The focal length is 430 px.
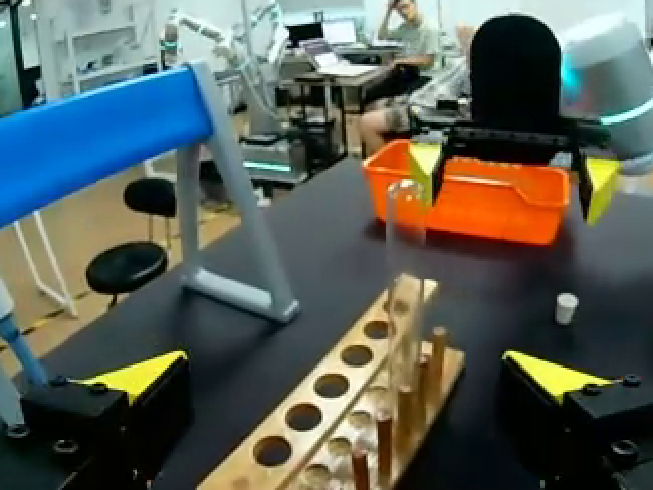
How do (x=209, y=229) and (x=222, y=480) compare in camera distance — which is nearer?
(x=222, y=480)

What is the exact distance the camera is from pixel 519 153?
0.928 feet

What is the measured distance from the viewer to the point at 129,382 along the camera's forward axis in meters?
0.086

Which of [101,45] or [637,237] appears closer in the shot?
[637,237]

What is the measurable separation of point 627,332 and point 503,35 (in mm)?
327

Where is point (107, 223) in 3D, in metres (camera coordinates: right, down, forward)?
(-1.517, -0.117, 2.683)

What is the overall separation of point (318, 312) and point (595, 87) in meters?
0.384

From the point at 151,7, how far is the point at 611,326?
5454 mm

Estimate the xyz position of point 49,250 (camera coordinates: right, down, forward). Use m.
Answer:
(-1.201, 0.050, 1.572)

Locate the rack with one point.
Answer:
(332,434)

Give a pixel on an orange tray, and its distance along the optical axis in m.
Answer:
[483,193], 0.527 m

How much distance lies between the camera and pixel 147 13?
4271 millimetres

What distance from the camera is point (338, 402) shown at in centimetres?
24.6

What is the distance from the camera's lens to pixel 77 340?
43.4 centimetres

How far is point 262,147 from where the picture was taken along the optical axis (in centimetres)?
278.6

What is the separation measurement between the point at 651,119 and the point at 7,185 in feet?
1.895

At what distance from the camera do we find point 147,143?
32.2cm

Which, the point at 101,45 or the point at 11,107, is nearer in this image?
the point at 101,45

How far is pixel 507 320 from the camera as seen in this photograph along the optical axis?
417mm
